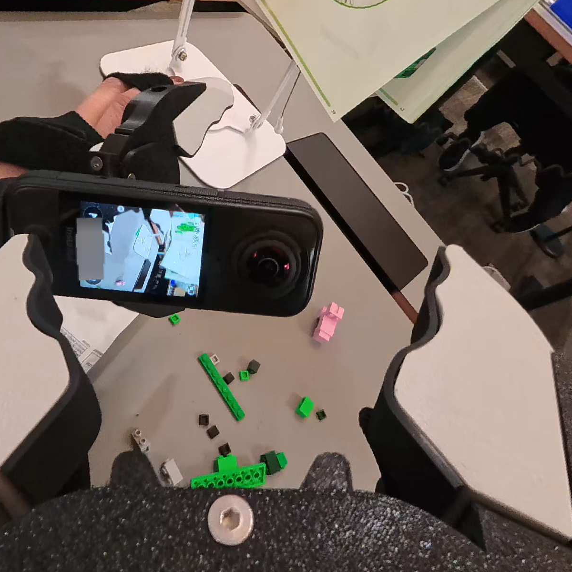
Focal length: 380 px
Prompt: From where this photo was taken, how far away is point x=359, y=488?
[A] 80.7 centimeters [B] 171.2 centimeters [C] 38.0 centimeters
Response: C

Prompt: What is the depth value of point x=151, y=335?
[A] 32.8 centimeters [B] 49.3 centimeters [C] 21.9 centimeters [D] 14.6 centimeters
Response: A

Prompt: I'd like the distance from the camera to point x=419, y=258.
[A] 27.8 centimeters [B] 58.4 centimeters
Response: B

